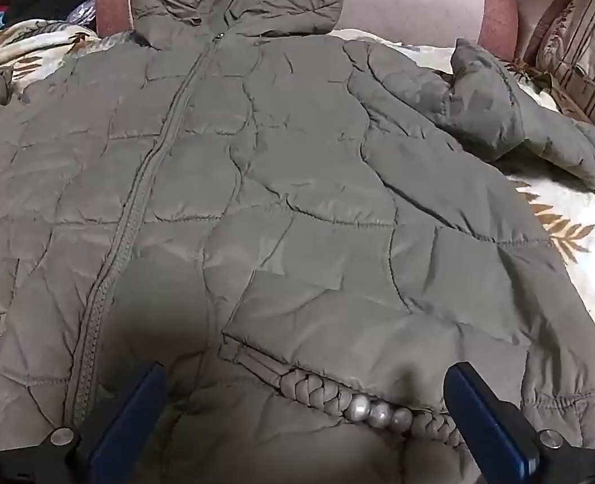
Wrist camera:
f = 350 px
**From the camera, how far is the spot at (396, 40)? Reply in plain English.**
The range from the camera to the spot at (396, 40) is 51.0 centimeters.

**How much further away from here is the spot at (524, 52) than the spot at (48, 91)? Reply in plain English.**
The distance from the camera to the spot at (524, 52) minus the distance to the spot at (48, 91) comes out to 20.0 centimeters.

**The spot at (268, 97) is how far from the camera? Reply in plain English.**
From where the picture was taken, the spot at (268, 97) is about 28.2 centimeters away.

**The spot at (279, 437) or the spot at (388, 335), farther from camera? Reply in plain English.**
Measured from the camera, the farther of the spot at (279, 437) and the spot at (388, 335) is the spot at (388, 335).

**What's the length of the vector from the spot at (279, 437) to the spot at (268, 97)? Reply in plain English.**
Between the spot at (279, 437) and the spot at (268, 97), the distance is 25.9 centimeters.

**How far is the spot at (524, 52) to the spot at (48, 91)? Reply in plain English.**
The distance of the spot at (524, 52) from the spot at (48, 91) is about 77.1 centimeters.

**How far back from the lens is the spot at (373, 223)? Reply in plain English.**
From the look of it, the spot at (373, 223) is 18.8 centimeters from the camera.

